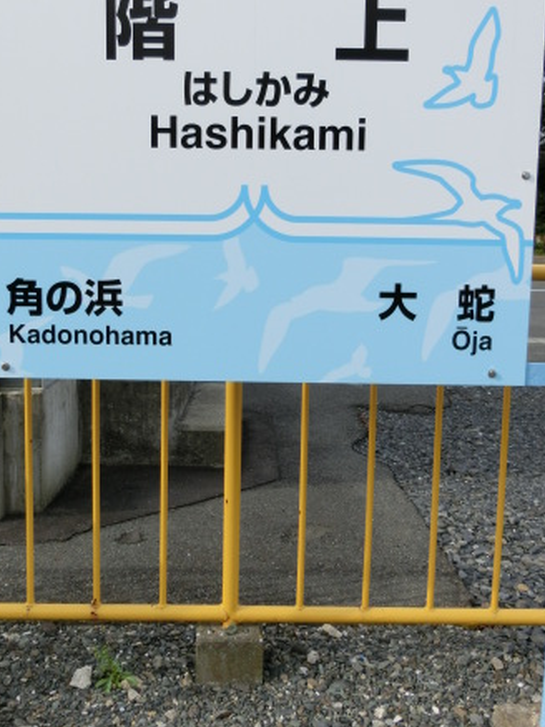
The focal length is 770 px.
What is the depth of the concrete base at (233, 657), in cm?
213.7
